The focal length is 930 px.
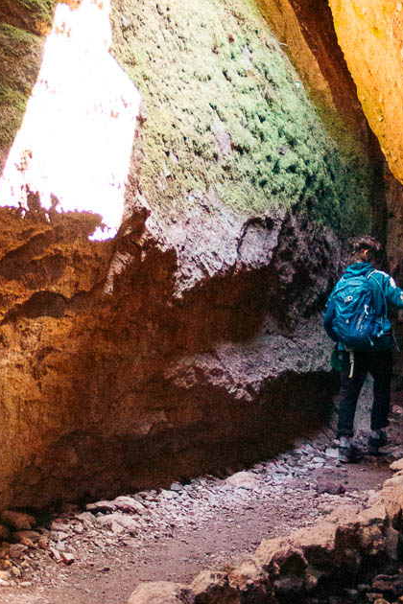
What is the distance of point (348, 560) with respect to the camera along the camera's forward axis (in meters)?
4.86

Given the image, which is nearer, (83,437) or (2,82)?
(2,82)

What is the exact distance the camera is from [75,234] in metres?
4.75

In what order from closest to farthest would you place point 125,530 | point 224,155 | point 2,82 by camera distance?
point 2,82 < point 125,530 < point 224,155

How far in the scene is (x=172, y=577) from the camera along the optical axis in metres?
4.61

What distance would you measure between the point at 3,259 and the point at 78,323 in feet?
2.08

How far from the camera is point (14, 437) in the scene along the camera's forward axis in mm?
4851

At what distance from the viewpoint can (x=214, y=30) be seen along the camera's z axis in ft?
21.9

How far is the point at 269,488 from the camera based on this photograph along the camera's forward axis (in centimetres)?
589

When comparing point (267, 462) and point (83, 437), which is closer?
point (83, 437)

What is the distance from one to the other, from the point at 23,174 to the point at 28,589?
1.82 meters

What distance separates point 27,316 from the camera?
475 cm

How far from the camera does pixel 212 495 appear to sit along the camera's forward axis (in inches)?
223

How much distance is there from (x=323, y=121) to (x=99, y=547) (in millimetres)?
4181

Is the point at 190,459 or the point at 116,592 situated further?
the point at 190,459

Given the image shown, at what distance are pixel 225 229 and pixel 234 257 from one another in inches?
7.5

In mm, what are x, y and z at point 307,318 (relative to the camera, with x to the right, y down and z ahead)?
(791, 118, 6977)

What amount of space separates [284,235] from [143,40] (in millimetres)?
1833

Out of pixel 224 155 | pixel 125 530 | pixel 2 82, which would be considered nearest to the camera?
pixel 2 82

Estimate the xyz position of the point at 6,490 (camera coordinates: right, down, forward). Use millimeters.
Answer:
(-934, 891, 4884)

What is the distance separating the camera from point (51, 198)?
4.59m

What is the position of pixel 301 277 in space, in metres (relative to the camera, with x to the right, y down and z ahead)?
(0.75, -0.19, 6.94)

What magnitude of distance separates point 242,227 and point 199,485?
1654 mm
